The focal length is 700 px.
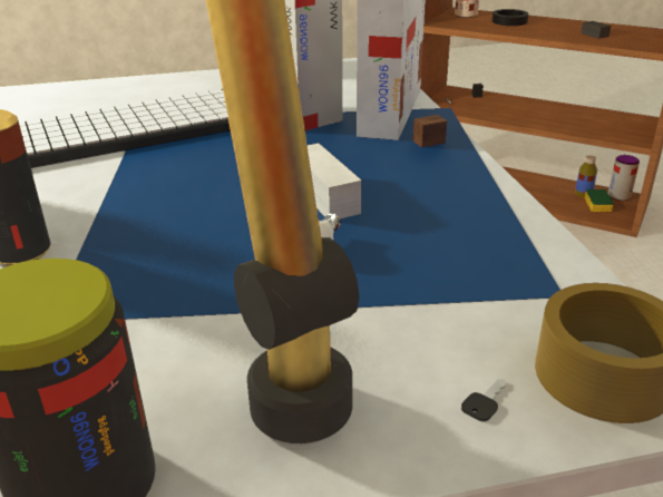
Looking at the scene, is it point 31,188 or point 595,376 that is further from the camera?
point 31,188

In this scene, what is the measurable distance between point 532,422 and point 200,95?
2.264 ft

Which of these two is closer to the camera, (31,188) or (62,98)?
(31,188)

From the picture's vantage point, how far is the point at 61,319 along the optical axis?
0.337m

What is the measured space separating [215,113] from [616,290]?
588 mm

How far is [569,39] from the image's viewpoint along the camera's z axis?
70.53 inches

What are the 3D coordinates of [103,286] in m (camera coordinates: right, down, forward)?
(-0.118, 0.020, 0.360)

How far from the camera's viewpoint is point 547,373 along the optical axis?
48.7 cm

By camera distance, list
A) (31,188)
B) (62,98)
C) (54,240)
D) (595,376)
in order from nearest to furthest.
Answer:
(595,376), (31,188), (54,240), (62,98)

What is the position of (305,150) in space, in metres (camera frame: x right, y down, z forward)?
(-0.014, -0.055, 0.393)

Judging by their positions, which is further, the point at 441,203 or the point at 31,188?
the point at 441,203

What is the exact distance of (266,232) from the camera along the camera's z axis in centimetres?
39.6

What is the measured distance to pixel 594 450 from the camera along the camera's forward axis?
0.445 metres

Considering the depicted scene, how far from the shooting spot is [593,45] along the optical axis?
174.5 cm

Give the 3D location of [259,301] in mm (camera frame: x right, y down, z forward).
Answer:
(-42, 31, 405)

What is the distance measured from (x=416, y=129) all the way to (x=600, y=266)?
0.316 metres

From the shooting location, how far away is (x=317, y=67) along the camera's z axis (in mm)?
875

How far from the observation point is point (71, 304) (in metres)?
0.347

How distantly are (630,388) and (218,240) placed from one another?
0.388m

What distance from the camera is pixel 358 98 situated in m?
0.861

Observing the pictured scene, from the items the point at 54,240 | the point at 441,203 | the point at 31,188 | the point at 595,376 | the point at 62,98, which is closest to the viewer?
the point at 595,376

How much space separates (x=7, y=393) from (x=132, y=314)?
246 millimetres

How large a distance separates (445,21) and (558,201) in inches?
24.32
